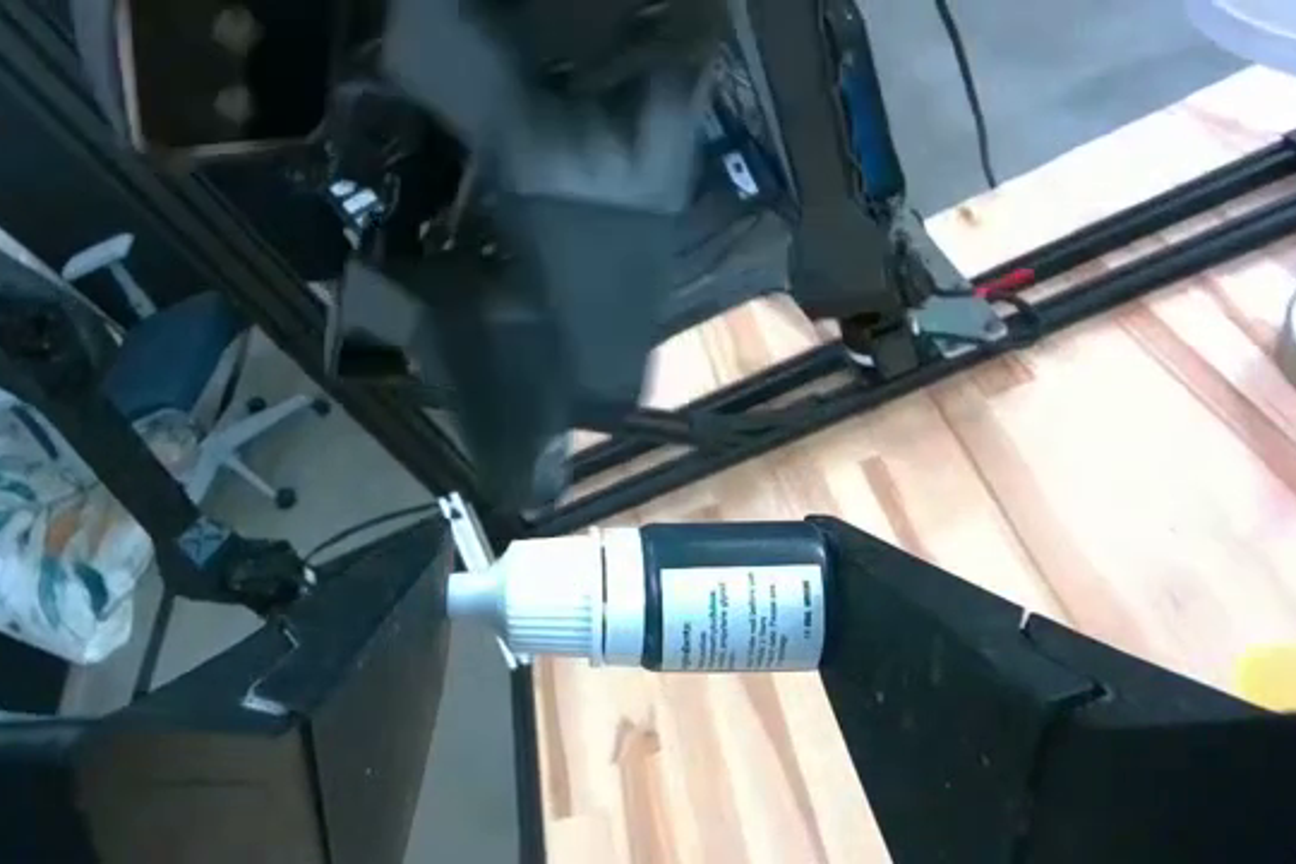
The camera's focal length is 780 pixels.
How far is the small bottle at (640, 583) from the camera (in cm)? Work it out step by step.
Physical size ≈ 1.6 cm
Edges: (640, 529), (640, 666)
Size in the image = 666 − 529 = 137 px
Distance = focal length × physical size ÷ size in the image = 780 × 1.6 ÷ 137 = 9.1 cm
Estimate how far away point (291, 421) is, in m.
2.796
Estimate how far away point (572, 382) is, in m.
0.119
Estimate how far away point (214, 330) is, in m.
2.412
